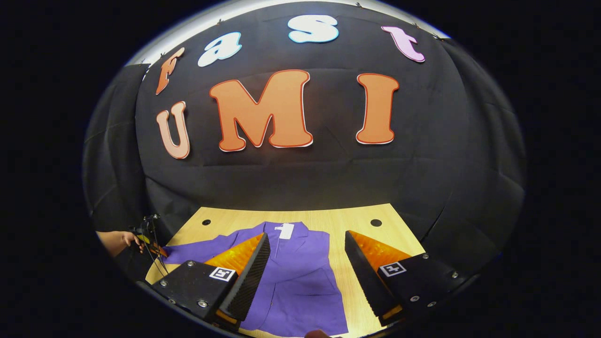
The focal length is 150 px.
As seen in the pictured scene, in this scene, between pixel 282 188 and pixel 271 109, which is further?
pixel 282 188

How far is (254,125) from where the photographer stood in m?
0.445

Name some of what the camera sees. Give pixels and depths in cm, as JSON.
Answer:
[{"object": "garment", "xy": [300, 267], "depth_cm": 37.8}]

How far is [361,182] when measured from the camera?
58.4 cm

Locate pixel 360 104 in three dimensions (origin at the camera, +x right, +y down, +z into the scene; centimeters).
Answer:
(18.3, -24.4, 39.9)

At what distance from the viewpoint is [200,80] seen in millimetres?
351

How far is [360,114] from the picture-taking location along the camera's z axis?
0.418 meters

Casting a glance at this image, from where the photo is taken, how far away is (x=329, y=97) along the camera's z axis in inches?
15.47

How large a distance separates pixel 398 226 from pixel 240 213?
0.737 meters

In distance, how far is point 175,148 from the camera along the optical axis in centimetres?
50.2

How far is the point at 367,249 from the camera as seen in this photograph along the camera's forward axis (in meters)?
0.102

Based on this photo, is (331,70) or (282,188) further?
(282,188)

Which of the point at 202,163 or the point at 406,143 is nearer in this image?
the point at 406,143

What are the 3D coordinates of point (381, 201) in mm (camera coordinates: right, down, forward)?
(390, 153, 653)

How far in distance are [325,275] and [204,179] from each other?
649mm

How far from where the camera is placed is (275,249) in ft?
1.532

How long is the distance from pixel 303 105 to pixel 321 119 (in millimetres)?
75

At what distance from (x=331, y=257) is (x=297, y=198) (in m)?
0.315
